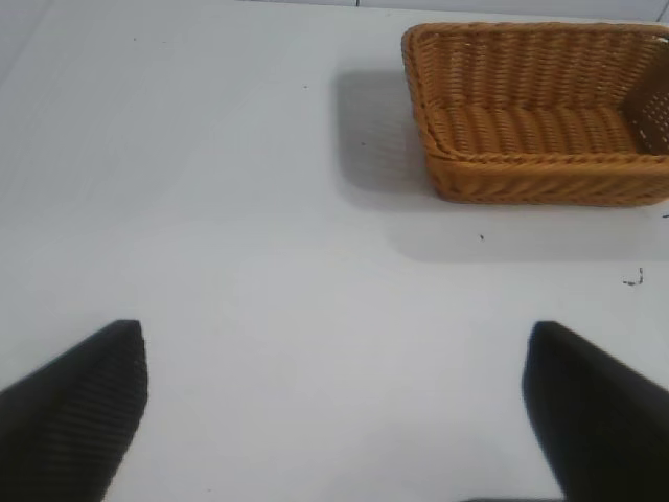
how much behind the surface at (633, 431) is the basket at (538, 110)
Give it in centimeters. 42.6 centimetres
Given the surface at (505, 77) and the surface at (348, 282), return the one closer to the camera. The surface at (348, 282)
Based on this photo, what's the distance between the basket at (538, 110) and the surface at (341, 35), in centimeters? 22.1 centimetres
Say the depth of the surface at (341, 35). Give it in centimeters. 58.1 centimetres
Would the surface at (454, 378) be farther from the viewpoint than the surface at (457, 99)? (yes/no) No
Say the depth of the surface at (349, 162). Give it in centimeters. 46.9 centimetres
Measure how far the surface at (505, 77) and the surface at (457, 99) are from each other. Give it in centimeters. 4.6 centimetres
